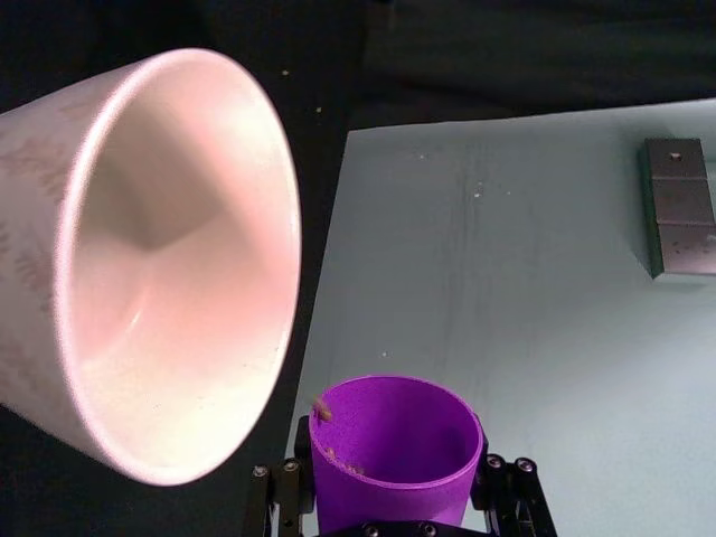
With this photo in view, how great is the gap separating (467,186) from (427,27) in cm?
30.0

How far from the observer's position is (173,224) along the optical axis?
0.663ft

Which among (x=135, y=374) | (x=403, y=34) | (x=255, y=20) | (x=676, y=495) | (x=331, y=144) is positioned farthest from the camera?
(x=403, y=34)

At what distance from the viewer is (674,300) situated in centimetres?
70.9

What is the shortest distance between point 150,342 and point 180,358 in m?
0.016

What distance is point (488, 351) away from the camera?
726 mm

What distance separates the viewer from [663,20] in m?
0.719

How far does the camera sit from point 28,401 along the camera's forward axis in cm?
10.0

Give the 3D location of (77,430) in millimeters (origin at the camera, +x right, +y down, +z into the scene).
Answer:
(-61, 35, 95)

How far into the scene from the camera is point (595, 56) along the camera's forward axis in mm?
765

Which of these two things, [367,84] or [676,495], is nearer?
[676,495]

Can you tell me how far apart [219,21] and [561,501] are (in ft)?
2.339

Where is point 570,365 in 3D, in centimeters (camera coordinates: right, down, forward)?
(33.8, 15.3, 69.7)

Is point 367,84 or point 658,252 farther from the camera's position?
point 367,84

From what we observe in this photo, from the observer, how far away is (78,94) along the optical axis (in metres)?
0.103

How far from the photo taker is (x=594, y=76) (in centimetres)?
77.5

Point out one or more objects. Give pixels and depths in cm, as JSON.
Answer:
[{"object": "bowl", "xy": [168, 270], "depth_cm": 20.5}, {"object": "cup", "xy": [393, 449], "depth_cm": 16.2}]

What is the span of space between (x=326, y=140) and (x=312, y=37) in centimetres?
10.2
